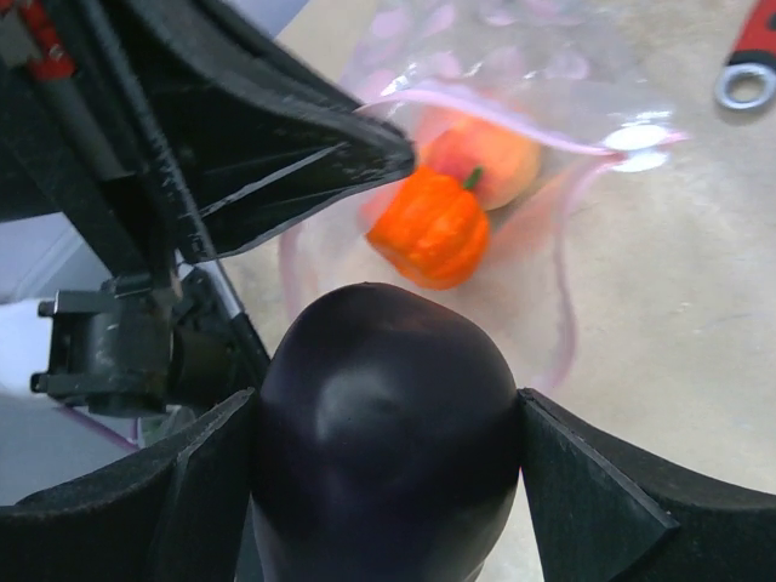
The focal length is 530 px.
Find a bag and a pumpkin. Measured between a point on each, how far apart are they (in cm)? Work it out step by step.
Bag: at (515, 93), depth ≈ 39.2 cm
Pumpkin: at (429, 230), depth ≈ 31.7 cm
Difference in the image plane ≈ 13.2 cm
Depth difference = 39.2 - 31.7 = 7.5 cm
Straight-line distance = √(difference in the image plane² + depth difference²) = √(13.2² + 7.5²) = 15.2 cm
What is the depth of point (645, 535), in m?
0.061
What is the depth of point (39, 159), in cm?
11.4
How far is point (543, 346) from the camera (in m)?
0.346
